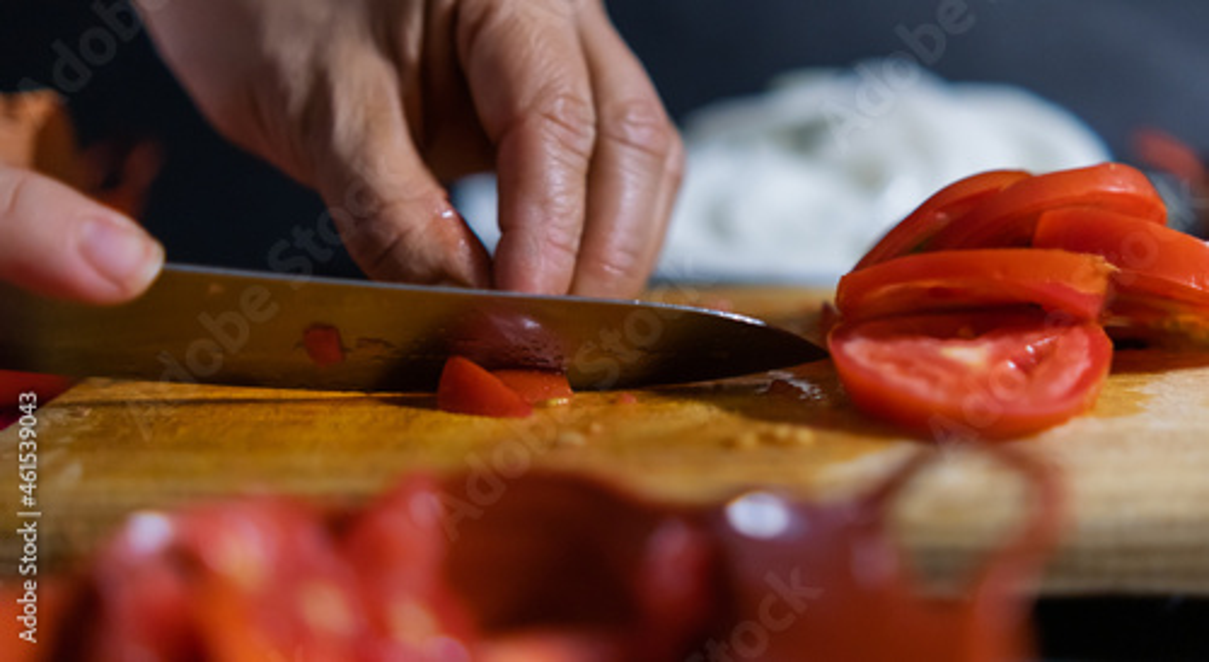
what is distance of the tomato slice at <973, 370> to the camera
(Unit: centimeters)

35.8 centimeters

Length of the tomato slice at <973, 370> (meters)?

0.062 meters

